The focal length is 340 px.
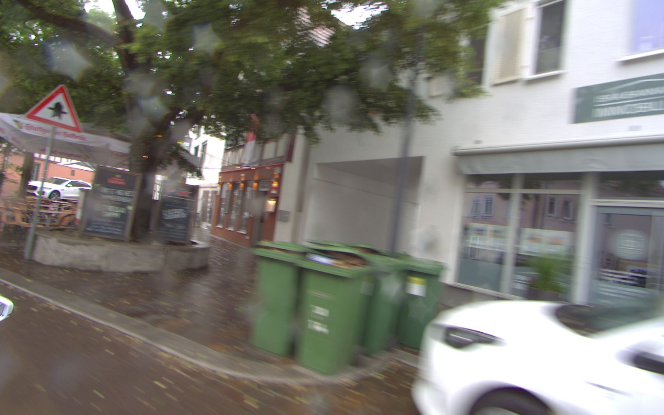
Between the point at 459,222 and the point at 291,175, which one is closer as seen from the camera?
the point at 459,222

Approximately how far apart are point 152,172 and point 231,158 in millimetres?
7854

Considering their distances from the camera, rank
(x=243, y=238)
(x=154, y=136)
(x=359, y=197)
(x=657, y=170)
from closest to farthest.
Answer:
(x=657, y=170)
(x=154, y=136)
(x=359, y=197)
(x=243, y=238)

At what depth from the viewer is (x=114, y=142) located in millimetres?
7798

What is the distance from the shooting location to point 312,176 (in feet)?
35.4

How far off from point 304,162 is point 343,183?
150cm

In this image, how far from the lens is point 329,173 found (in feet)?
36.4

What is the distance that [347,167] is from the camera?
10.7 m

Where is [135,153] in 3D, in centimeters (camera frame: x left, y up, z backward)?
(422, 131, -727)

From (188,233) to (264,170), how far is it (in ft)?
16.8

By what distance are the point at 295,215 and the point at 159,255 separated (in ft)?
17.8

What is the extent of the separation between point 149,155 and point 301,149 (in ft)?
16.5

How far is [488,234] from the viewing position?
6.97 m

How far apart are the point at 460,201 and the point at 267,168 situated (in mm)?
7090

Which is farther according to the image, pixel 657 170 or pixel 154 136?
pixel 154 136

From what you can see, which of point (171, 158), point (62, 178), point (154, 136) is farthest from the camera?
point (62, 178)

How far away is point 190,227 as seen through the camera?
299 inches

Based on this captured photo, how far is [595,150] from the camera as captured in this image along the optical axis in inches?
212

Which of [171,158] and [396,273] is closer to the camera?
[396,273]

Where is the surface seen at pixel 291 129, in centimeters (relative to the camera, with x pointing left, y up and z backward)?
(82, 163, -661)

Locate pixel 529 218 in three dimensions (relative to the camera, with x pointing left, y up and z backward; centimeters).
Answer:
(-702, -4, -1220)

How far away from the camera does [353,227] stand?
39.0 feet

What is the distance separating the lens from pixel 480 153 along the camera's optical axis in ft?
22.0
